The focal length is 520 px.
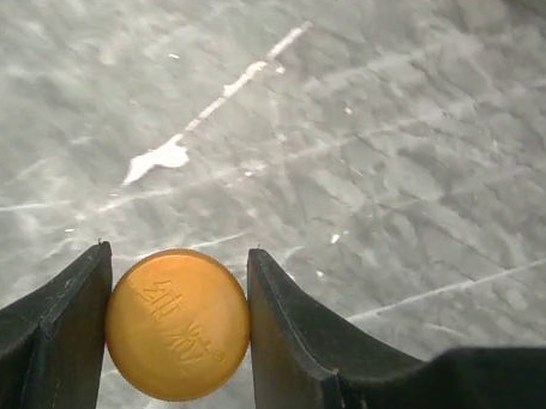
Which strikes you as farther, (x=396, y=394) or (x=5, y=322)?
(x=5, y=322)

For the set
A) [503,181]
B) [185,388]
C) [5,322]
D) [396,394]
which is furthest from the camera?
[503,181]

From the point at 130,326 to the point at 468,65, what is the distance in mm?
189

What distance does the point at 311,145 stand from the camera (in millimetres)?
245

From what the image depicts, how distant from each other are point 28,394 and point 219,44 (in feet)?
0.66

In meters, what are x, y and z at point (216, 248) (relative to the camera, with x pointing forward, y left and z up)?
(0.248, 0.028, -0.021)

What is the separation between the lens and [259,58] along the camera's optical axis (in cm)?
24.5

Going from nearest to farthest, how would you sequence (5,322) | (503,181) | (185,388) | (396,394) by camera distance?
1. (396,394)
2. (5,322)
3. (185,388)
4. (503,181)

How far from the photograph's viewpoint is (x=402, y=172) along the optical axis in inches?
9.58

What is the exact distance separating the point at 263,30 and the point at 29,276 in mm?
169

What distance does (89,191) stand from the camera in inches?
9.86

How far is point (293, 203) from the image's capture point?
0.25 meters

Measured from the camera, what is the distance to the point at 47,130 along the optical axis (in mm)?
251

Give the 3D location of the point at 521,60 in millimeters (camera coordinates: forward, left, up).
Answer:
(240, -106, 62)

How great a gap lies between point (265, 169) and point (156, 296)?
126 mm

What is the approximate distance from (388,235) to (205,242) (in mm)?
84

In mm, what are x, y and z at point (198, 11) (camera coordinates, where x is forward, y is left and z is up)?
(246, 36, 93)

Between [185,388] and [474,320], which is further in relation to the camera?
[474,320]

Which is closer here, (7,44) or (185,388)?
(185,388)

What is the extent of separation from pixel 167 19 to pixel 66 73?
0.06 m

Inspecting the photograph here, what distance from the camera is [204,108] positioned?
9.73 inches

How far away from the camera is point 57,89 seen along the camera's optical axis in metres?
0.25

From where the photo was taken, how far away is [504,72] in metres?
0.24
